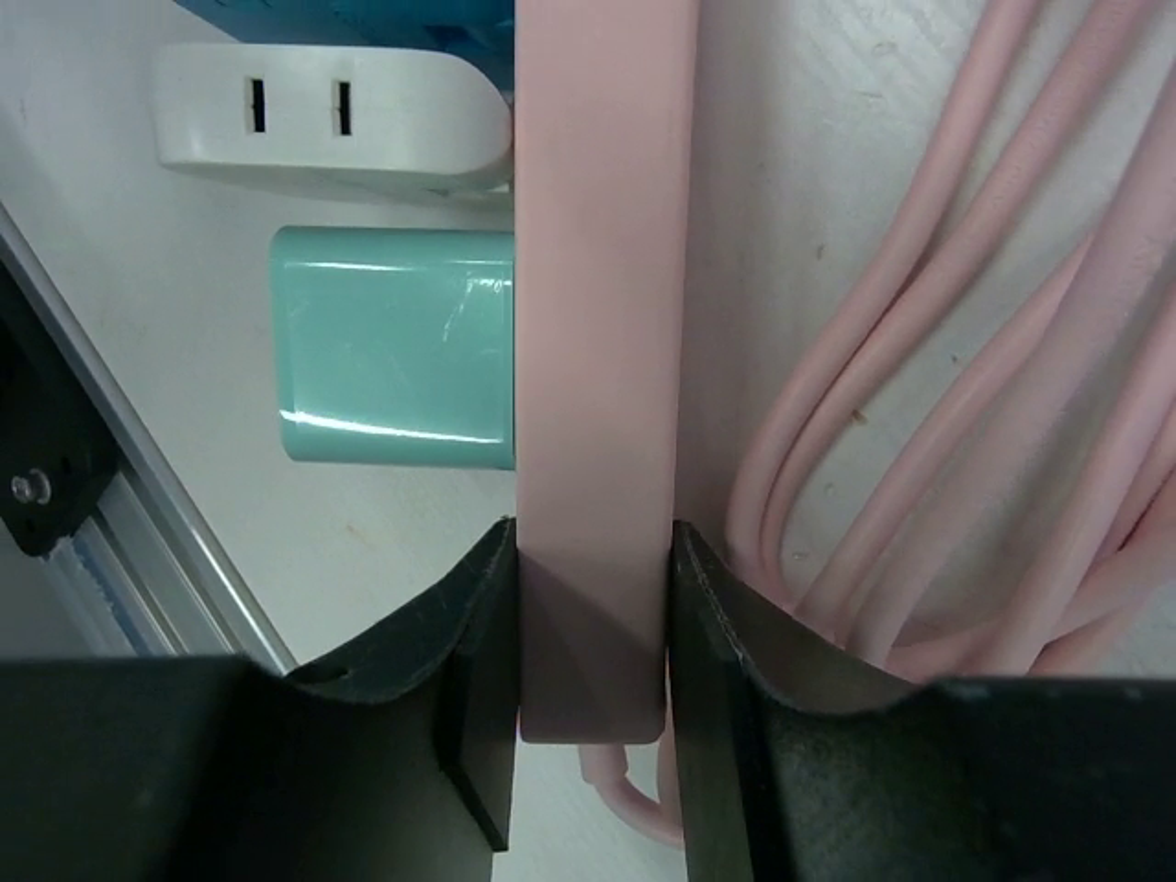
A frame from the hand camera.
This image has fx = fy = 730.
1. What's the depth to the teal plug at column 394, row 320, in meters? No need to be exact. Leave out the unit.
0.12
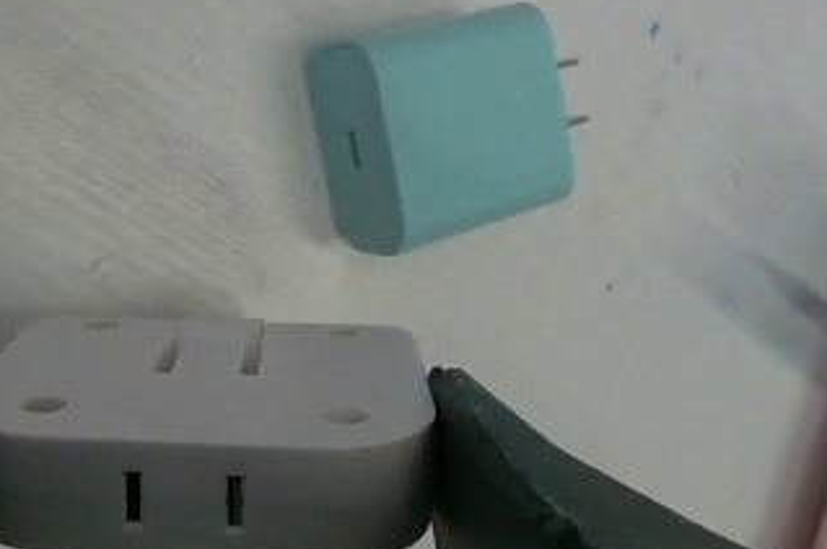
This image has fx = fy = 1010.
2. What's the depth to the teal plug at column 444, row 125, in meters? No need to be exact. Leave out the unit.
0.19
